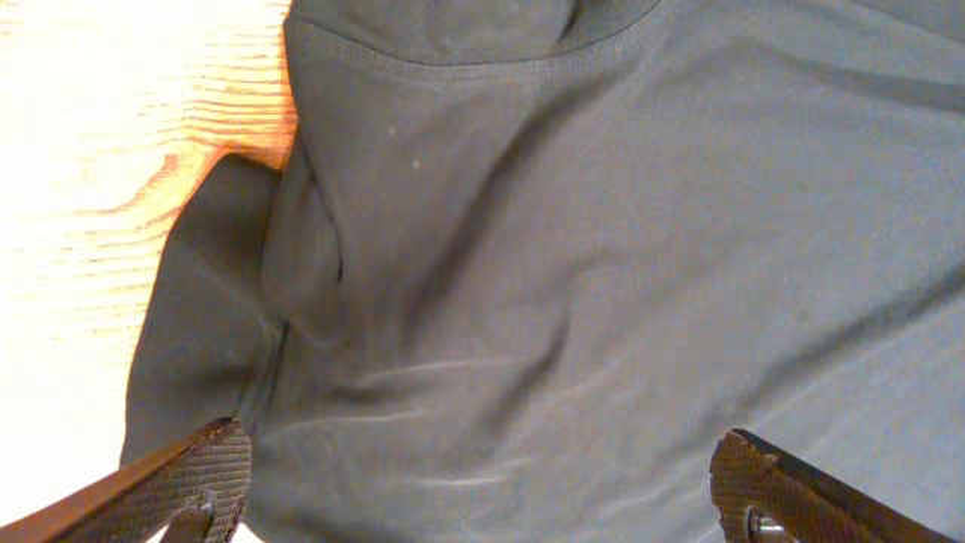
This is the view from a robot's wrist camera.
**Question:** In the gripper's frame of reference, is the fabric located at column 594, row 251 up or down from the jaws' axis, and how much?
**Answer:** down by 0.033 metres

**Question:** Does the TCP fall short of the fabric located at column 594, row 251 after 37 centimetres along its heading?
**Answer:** no

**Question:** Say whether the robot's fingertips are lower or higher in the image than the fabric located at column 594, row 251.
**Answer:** lower

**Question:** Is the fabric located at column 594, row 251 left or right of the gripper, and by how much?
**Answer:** right by 0.059 metres

